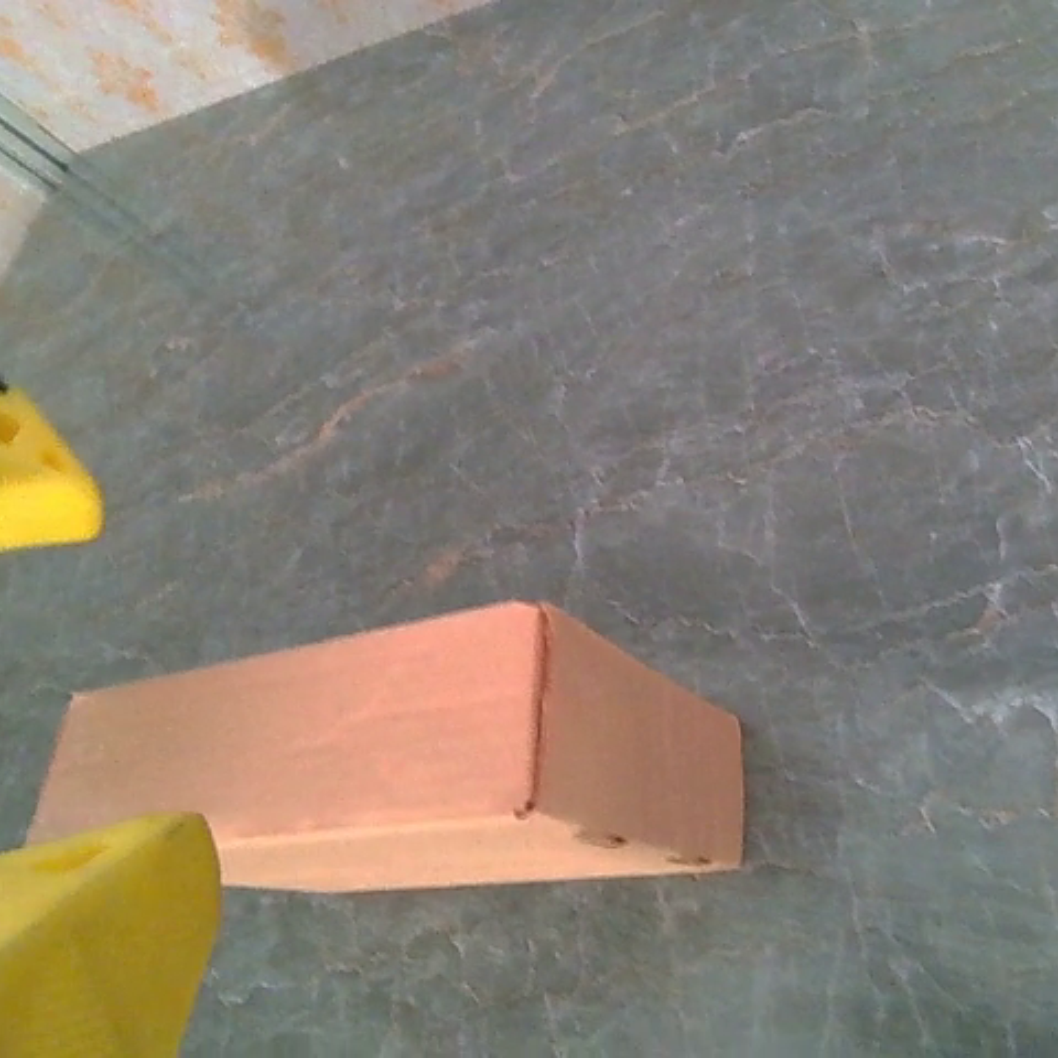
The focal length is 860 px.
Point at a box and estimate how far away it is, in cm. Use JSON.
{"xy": [474, 748], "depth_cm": 15.9}
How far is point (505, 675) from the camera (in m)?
0.163
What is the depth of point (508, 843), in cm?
17.8
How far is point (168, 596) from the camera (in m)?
0.398
